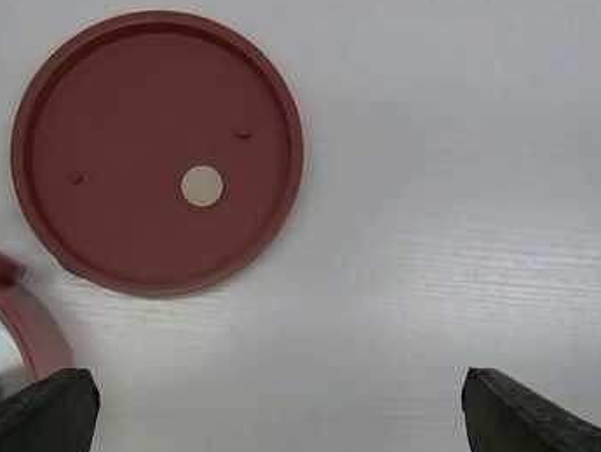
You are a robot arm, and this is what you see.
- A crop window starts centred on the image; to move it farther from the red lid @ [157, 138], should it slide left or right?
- Right.
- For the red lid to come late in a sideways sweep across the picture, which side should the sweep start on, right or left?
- Right.
